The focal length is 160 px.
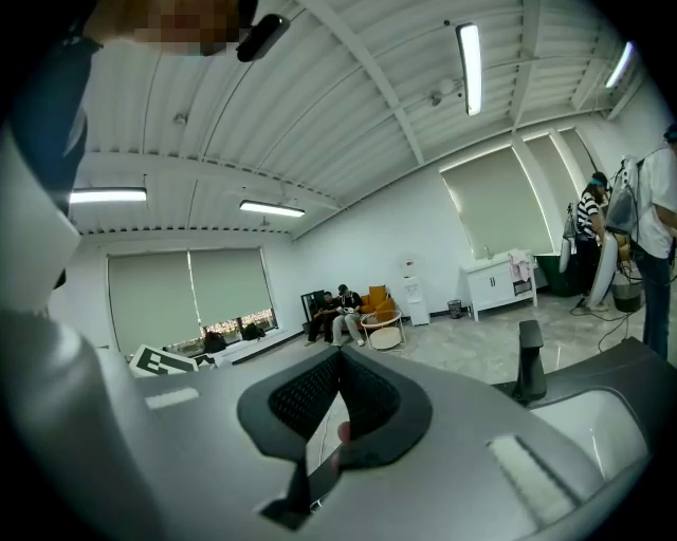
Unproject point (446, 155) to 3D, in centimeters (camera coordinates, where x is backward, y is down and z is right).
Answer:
(-218.1, -199.7, 188.9)

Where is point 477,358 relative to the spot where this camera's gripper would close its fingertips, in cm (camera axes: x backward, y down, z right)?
(-104.6, 84.3, 135.2)

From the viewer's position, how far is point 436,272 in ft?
8.30

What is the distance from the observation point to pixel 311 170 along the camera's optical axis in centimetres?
220.1

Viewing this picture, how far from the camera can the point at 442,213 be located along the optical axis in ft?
7.83

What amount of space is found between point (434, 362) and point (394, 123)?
2.88 meters

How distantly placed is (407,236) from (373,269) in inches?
37.41

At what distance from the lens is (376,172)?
8.685ft

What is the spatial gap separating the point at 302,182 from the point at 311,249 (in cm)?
203.6

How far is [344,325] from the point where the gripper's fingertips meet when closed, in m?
2.89

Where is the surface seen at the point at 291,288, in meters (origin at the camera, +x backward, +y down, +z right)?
(-4.205, 0.576, -1.336)

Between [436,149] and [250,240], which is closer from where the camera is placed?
[436,149]

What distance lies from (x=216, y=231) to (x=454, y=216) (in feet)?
15.38

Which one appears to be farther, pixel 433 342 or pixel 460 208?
pixel 460 208

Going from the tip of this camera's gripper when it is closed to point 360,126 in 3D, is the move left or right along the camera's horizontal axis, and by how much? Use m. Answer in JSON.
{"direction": "right", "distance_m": 0.244}

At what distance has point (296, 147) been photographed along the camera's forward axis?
1.67 m

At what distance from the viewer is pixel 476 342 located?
138.4 centimetres

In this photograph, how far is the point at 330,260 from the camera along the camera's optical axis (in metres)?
3.86

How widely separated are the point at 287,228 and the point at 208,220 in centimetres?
201.3

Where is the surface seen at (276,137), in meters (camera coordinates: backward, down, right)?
(-1.436, -1.470, -0.722)

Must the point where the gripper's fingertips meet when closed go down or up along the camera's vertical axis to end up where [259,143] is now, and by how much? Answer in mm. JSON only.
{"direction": "up", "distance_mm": 1468}

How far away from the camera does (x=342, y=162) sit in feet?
7.14

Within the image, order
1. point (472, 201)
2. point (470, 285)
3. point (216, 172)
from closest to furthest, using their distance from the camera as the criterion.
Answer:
point (216, 172) < point (470, 285) < point (472, 201)

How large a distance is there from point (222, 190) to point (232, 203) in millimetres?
389

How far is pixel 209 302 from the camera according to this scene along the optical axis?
109.72 inches

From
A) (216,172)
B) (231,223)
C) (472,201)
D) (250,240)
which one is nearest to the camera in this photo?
(216,172)
